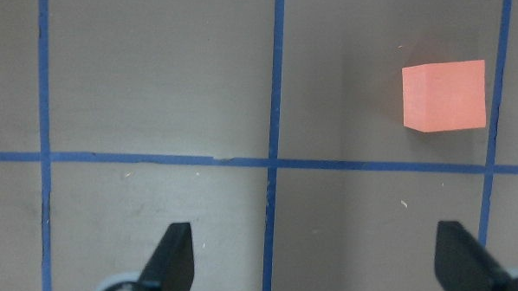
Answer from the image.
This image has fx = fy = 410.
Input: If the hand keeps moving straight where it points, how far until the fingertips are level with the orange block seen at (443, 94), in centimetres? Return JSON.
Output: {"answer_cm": 23.2}
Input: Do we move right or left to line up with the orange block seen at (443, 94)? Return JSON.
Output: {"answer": "right"}
